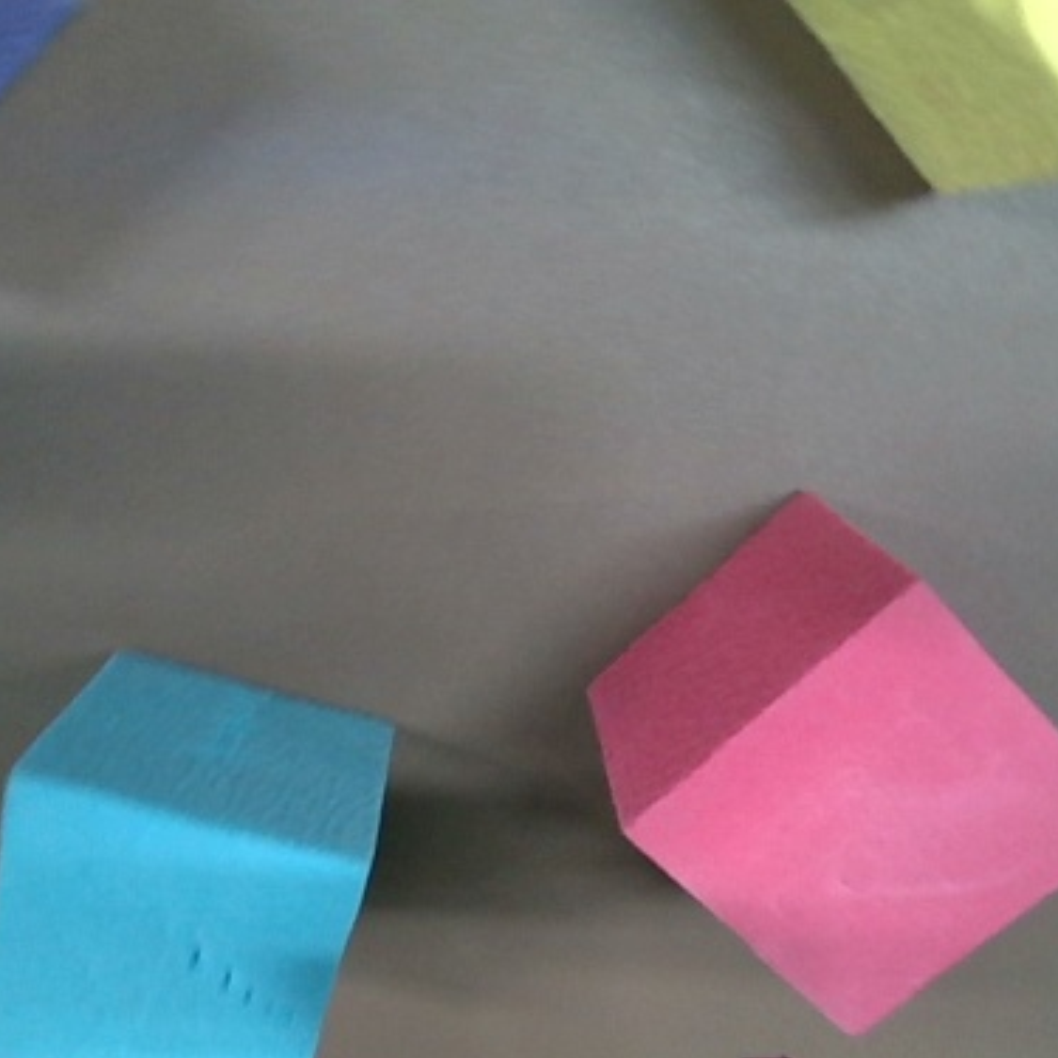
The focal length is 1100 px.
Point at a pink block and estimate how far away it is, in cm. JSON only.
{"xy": [822, 757], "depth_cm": 16.6}
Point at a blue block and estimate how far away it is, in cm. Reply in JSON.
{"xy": [190, 822], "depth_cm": 17.5}
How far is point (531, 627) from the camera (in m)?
0.220
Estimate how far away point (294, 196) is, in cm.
19.1
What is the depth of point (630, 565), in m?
0.215
